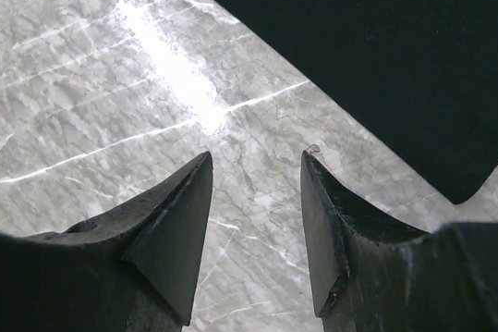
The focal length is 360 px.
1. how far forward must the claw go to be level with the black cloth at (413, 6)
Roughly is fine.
Roughly 5 in ahead of the tips.
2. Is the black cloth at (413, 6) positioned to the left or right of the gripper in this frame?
Pretty sure it's right.
